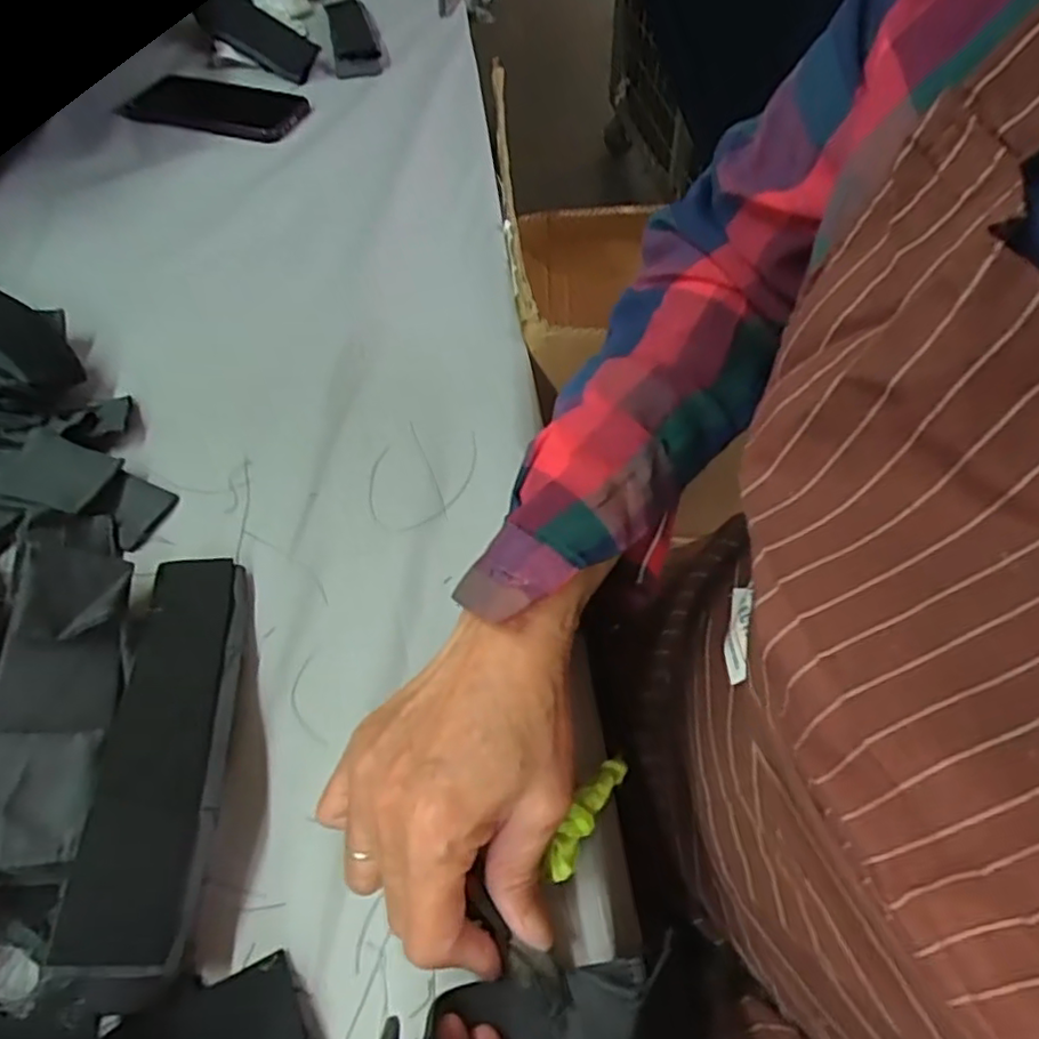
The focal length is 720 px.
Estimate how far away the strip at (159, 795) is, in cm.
31.2
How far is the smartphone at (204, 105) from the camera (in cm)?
65.5
